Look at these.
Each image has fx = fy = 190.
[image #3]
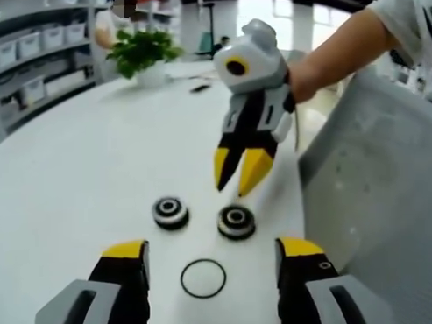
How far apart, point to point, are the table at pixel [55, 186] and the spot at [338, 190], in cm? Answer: Around 48.5 centimeters, point to point.
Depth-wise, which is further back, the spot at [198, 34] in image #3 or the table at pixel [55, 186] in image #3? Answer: The spot at [198, 34] in image #3 is farther.
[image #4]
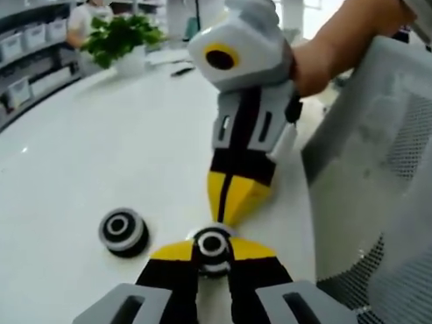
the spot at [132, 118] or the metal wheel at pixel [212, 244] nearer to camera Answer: The metal wheel at pixel [212, 244] is nearer the lens.
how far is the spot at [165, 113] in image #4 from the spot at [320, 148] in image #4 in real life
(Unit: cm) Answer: My estimate is 27.8 centimeters.
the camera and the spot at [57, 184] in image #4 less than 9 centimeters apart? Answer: no
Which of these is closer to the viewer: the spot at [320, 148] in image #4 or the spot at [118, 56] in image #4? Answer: The spot at [320, 148] in image #4 is in front.
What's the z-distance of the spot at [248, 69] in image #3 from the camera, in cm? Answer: Looks like 18.6 centimeters.
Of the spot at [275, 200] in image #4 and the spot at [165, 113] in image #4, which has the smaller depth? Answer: The spot at [275, 200] in image #4 is closer.
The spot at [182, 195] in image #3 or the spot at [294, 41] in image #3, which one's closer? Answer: It looks like the spot at [182, 195] in image #3 is nearer.
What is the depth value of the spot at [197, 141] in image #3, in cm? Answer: Maybe 36.9 centimeters.
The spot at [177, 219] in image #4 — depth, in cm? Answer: Roughly 16.2 centimeters.
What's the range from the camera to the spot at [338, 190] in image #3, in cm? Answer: The depth is 23.9 centimeters.
